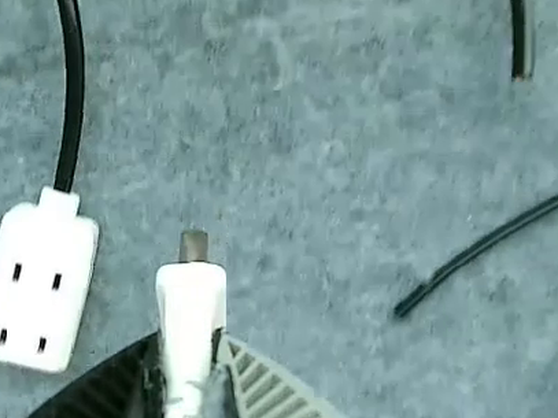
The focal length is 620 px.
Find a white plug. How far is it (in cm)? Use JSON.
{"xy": [37, 278], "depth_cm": 18.4}
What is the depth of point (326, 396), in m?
0.220
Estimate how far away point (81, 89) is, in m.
0.181
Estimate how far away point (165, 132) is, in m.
0.193
